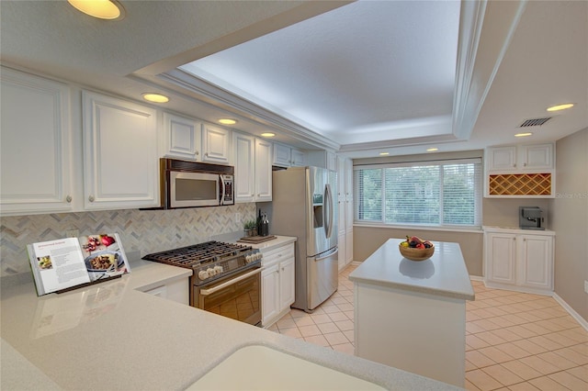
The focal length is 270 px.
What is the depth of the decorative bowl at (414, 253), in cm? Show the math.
Edges: (398, 249), (434, 251)
Real size: about 29.1 cm
Apparent size = sqrt((434 - 398)^2 + (251 - 249)^2) = 36 px
Distance from the camera = focal length * real size / apparent size = 270 * 29.1 / 36 = 218.2 cm
